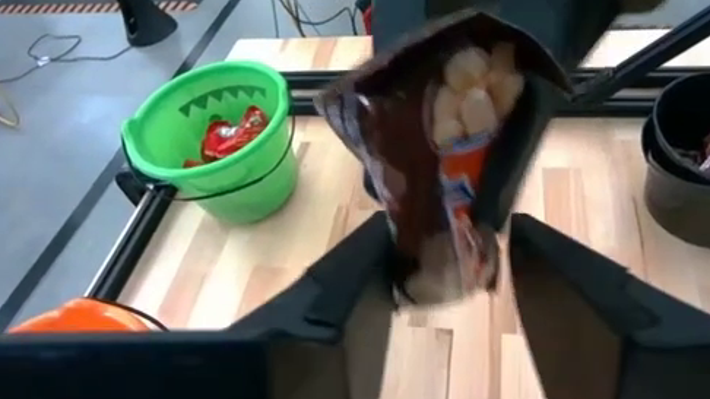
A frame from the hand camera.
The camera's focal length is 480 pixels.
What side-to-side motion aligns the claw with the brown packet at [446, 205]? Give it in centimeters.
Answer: left: 0.4
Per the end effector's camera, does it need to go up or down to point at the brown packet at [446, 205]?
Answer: up
